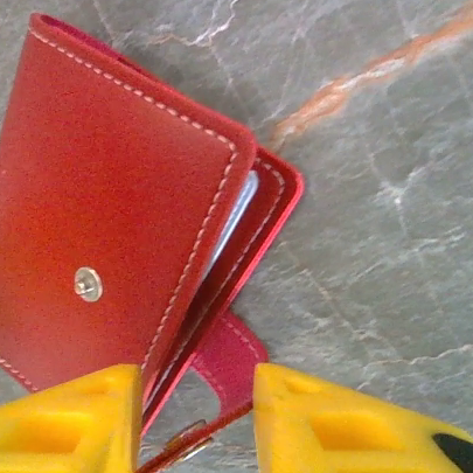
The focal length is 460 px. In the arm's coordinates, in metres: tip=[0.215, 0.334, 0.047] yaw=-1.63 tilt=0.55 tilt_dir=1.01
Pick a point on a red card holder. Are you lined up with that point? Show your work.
Red card holder: pixel (118, 176)
Where the gripper would land: (248, 333)
Offset right in the picture ≈ -0.024 m
Offset up in the picture ≈ 0.041 m
Picture right, in the arm's axes = (cos(yaw), sin(yaw)) = (cos(-1.63), sin(-1.63)) = (-0.059, -0.998)
Picture up, in the arm's axes = (-sin(yaw), cos(yaw)) = (0.998, -0.059)
Move = offset right × picture right + offset up × picture up = -0.024 × (-0.059, -0.998) + 0.041 × (0.998, -0.059) = (0.042, 0.022) m
New position = tip + move = (0.215, 0.334) + (0.042, 0.022) = (0.257, 0.356) m
Distance to move = √(0.042² + 0.022²) = 0.047 m
Lined up (within 0.02 m)? 0.047 ≥ 0.02, so no
